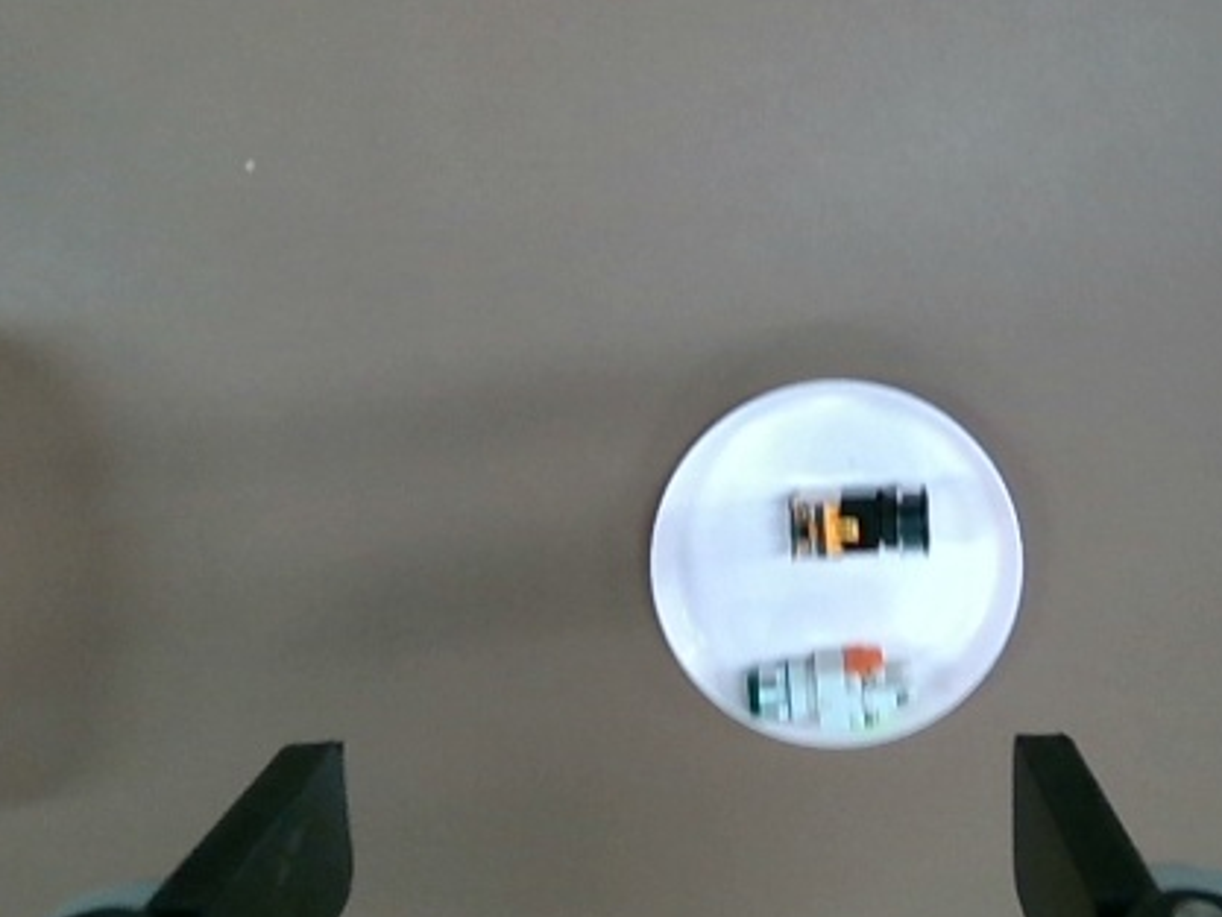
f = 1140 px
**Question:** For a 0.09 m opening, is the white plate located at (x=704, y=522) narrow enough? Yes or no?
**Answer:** No.

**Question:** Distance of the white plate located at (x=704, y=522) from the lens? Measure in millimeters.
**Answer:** 575 mm.

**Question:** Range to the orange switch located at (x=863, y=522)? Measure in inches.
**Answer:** 21.4 in.

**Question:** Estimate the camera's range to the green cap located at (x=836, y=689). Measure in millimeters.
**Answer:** 559 mm.

